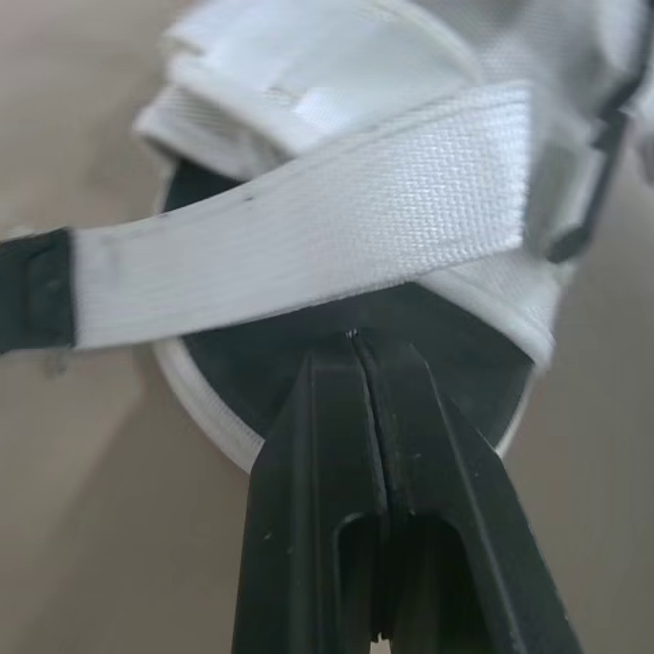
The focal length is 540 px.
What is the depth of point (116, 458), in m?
0.10
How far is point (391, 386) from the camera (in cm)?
7.0
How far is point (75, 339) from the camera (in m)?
0.10
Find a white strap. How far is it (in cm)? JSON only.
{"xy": [420, 194], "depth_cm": 8.9}
